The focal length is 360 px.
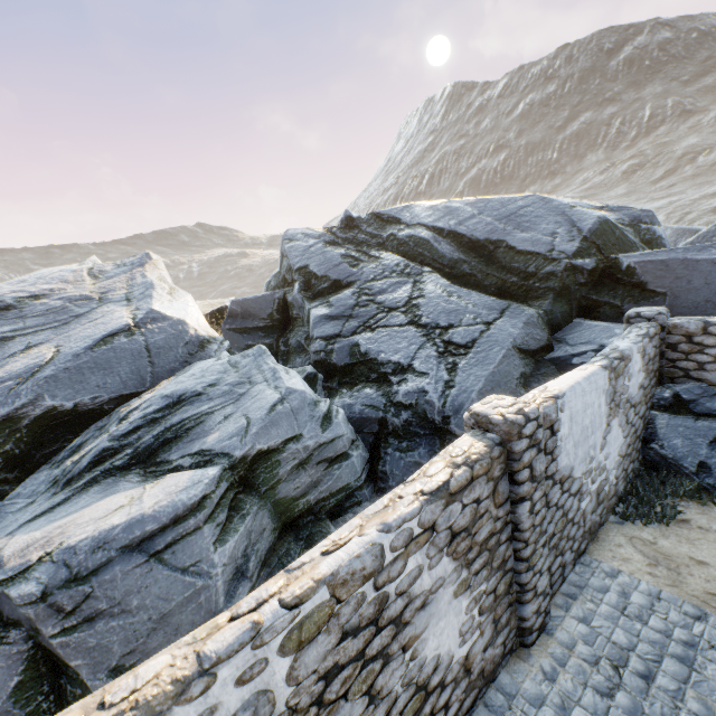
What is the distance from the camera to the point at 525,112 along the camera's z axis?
2911 inches

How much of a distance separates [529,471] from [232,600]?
460 centimetres

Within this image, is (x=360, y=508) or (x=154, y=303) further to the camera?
(x=154, y=303)

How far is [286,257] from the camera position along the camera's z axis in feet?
47.6

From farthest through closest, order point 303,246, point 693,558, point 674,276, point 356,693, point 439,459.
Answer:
1. point 303,246
2. point 674,276
3. point 693,558
4. point 439,459
5. point 356,693

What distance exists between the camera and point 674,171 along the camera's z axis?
4262 cm

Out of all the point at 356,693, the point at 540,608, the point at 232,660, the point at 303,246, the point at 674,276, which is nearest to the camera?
the point at 232,660

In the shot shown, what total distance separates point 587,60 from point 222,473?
99.3 metres

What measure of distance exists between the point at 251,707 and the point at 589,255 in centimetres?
1229

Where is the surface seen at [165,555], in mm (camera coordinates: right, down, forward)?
(-2693, 2756, 4996)

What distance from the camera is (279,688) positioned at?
247 centimetres

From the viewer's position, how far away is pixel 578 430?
17.6 feet

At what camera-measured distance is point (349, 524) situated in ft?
10.5

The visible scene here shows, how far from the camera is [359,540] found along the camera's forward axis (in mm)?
2961

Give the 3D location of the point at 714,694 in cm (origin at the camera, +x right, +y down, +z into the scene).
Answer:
(393, 370, 395)

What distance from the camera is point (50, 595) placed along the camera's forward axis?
460cm

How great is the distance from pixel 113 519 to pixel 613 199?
5595 centimetres

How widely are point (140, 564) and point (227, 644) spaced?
3.53 metres

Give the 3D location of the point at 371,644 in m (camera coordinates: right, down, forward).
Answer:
(0.12, 2.41, 3.01)

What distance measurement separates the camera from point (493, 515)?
4.01 meters

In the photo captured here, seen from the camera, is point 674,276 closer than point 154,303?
Yes

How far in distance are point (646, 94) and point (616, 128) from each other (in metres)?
8.58

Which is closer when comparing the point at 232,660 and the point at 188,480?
the point at 232,660
